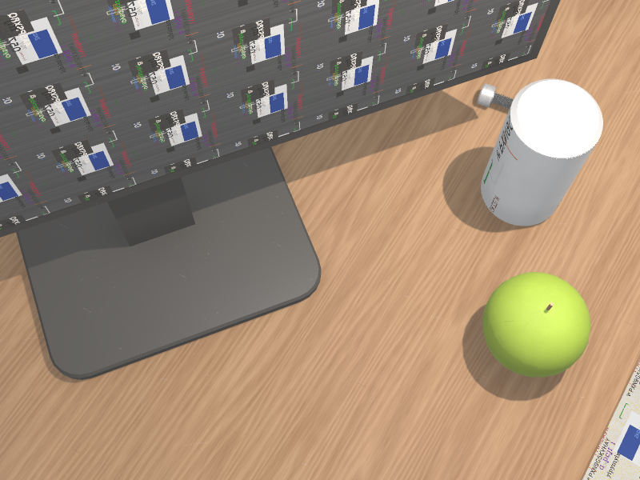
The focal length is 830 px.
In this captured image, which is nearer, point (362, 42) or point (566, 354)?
point (362, 42)

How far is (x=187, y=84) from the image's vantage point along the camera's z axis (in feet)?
1.612

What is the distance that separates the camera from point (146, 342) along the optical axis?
637 mm

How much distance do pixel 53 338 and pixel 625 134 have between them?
0.506 meters

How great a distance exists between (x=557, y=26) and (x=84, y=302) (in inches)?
19.21

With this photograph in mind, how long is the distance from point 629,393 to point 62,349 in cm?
106.5

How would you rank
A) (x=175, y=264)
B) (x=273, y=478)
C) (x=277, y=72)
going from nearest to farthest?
(x=277, y=72) → (x=273, y=478) → (x=175, y=264)

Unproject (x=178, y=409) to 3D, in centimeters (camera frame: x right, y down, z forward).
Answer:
(-10.7, 12.7, 62.7)

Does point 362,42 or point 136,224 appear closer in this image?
point 362,42

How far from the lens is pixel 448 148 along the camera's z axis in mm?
719

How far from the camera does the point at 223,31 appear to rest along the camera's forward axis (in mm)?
461

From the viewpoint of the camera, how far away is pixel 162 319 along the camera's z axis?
645 mm

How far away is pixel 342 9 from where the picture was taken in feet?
1.586

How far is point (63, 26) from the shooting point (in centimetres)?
41.1

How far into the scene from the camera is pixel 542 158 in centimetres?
58.6

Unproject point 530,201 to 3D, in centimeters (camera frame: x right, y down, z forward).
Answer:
(16.2, -3.0, 64.4)

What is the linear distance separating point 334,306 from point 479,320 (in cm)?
11.5
